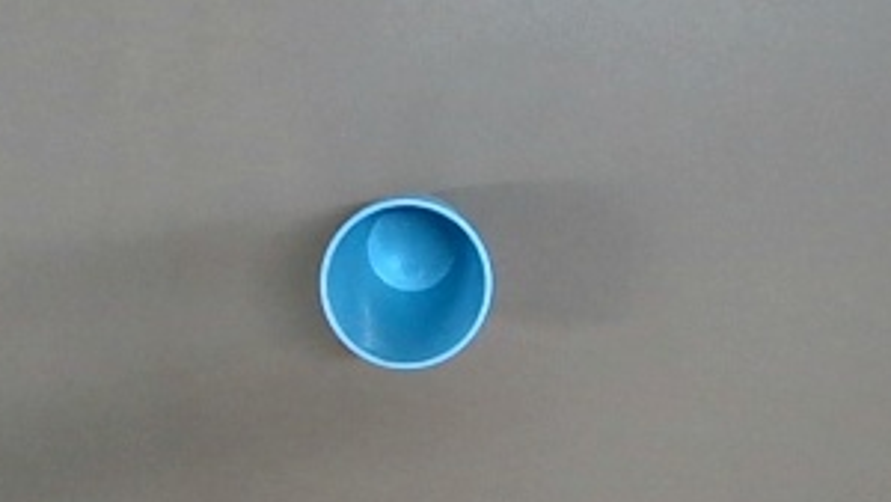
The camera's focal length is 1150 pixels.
How far does the light-blue cup located at (408, 280) lie from the point of view of this shot? No need to be exact. Tell me briefly.

Looks like 618 mm.

the light-blue cup located at (408, 280), width
No need to be exact. Tell me briefly.

Close to 86 mm.

